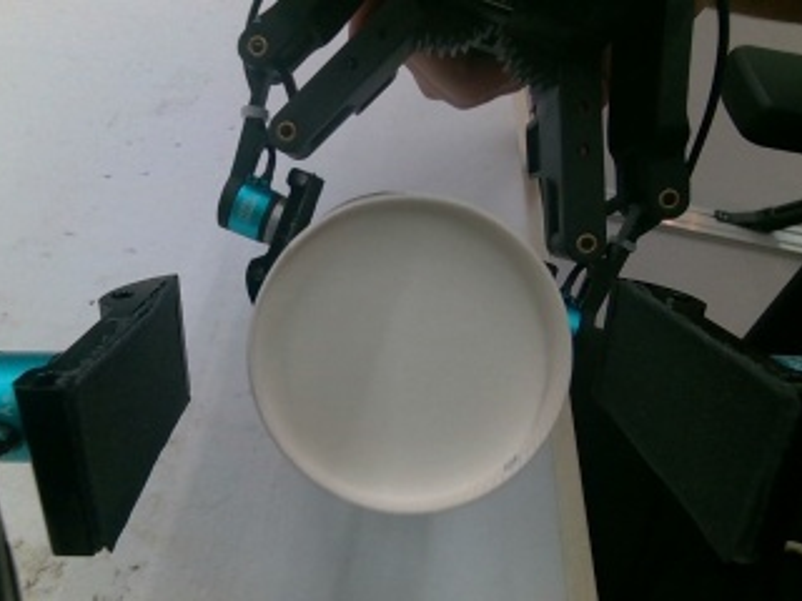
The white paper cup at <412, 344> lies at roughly 97 millimetres from the camera.
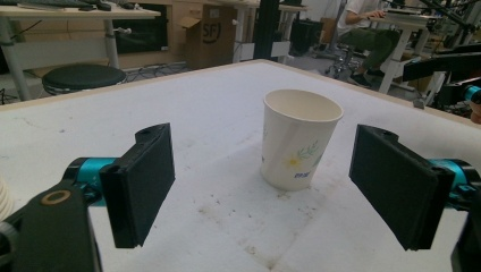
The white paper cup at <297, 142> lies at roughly 204 millimetres from the camera.
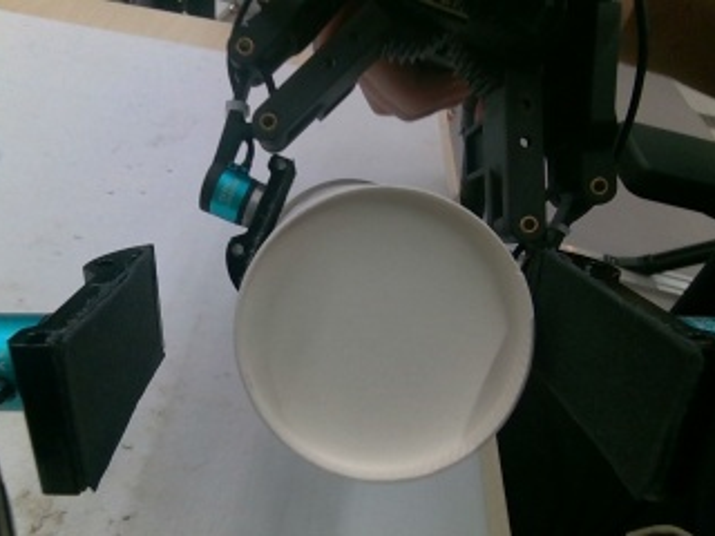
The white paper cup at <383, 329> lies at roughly 84 millimetres from the camera.
